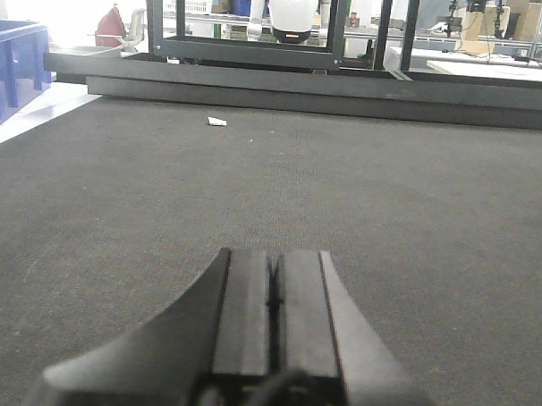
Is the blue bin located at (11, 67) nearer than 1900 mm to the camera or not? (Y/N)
Y

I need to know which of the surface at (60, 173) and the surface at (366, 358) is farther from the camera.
the surface at (60, 173)

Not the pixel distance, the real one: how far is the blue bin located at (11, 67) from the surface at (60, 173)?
464 mm

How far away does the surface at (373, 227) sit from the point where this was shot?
468 mm

